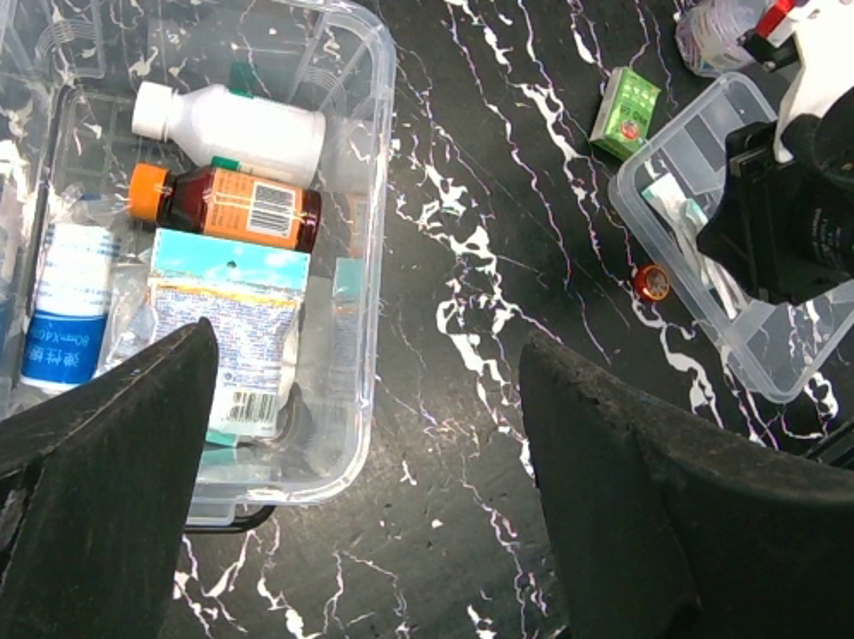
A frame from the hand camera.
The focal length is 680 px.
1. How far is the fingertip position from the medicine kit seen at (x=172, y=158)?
~0.272 metres
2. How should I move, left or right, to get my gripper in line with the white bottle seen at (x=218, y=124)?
left
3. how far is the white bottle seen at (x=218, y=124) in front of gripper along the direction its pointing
~0.199 metres
